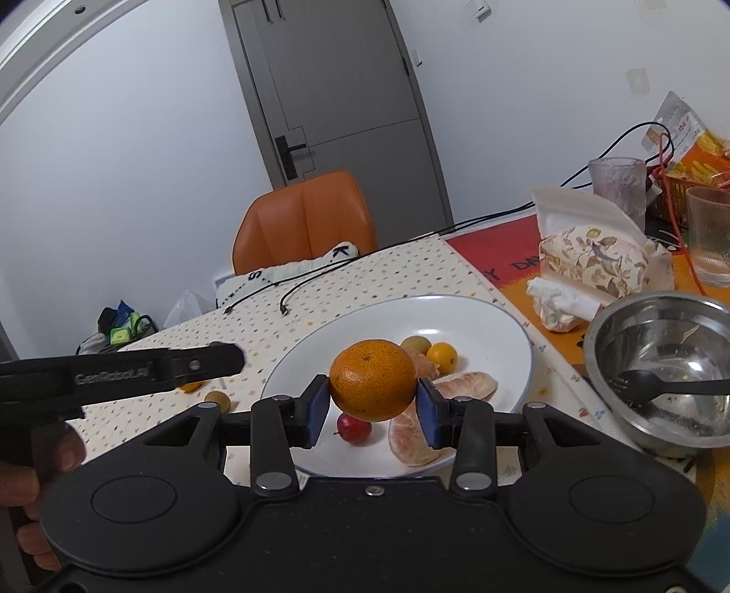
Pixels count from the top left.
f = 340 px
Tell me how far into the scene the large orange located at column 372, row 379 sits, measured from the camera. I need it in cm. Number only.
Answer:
13.1
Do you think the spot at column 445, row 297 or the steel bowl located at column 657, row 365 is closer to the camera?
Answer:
steel bowl located at column 657, row 365
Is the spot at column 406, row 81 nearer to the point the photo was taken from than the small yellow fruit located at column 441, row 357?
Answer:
no
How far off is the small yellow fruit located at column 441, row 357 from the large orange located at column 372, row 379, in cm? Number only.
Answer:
14.1
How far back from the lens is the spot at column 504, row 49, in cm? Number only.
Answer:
79.0
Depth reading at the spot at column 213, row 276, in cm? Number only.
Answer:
178.2
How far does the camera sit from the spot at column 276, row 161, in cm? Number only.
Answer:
161.2
